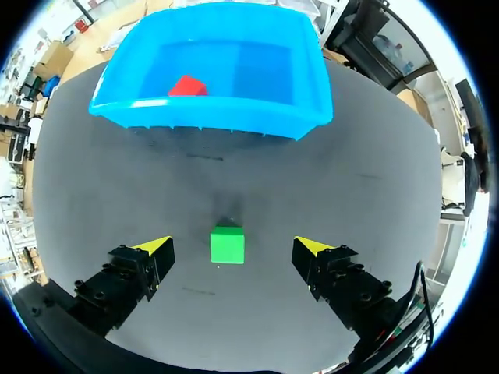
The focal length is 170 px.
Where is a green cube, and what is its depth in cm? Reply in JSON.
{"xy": [228, 238], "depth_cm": 13.7}
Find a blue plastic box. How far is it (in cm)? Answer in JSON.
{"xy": [255, 54], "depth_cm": 17.4}
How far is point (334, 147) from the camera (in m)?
0.171
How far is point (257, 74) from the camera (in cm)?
17.3
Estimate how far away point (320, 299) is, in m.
0.061
